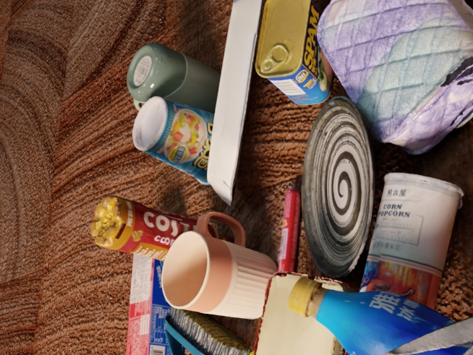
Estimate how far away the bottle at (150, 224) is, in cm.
76.3
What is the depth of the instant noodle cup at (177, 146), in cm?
85.0
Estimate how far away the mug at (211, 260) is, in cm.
74.1
